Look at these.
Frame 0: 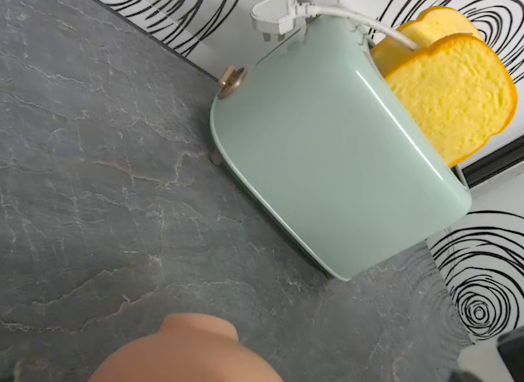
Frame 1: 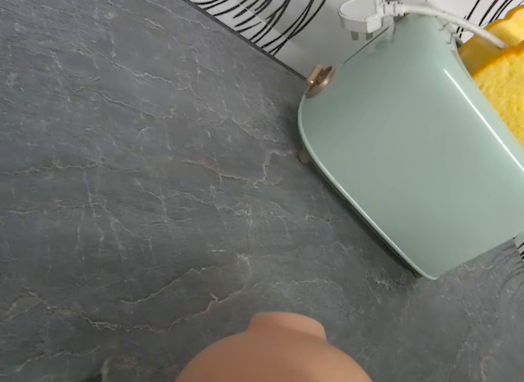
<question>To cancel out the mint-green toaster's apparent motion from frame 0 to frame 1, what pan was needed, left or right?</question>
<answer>right</answer>
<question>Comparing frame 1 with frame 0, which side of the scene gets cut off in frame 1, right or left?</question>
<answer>right</answer>
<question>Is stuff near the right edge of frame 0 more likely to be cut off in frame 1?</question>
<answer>yes</answer>
